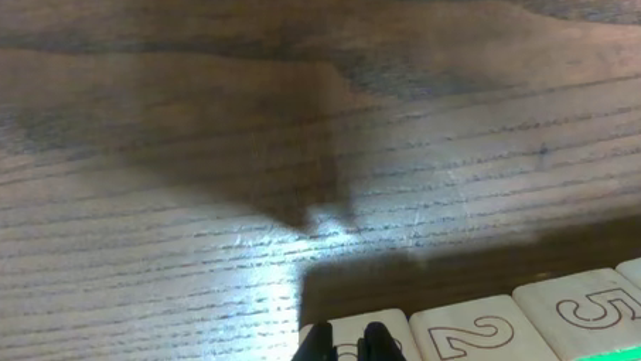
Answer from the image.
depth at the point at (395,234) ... 11.7 centimetres
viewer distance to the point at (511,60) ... 10.4 centimetres
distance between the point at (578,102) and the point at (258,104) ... 7.7 centimetres
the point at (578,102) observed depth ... 10.8 centimetres
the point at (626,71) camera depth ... 10.7 centimetres
